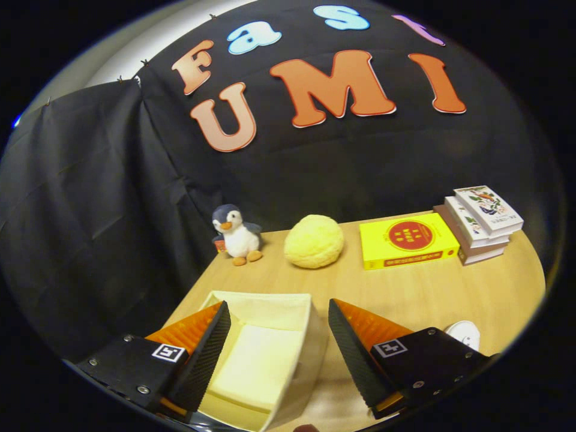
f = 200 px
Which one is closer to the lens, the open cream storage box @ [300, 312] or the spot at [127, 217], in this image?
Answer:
The open cream storage box @ [300, 312].
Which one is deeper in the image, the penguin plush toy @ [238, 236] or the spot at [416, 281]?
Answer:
The penguin plush toy @ [238, 236].
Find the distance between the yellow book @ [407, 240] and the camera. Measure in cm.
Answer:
Approx. 43.9 centimeters.
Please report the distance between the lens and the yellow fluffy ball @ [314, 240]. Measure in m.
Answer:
Approx. 0.470 meters.
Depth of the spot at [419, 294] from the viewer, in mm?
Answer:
Approx. 322 millimeters.
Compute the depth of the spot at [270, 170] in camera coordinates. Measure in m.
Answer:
Approx. 0.760 meters.
